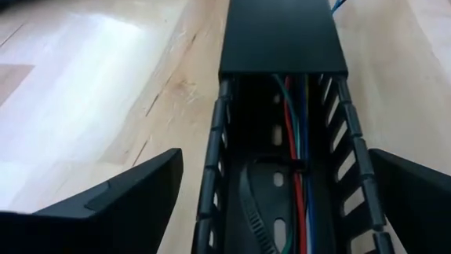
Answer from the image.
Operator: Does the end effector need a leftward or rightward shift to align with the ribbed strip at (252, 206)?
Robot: The ribbed strip at (252, 206)? left.
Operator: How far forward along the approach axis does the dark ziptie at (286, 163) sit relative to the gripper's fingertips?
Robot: Something like 1 cm.
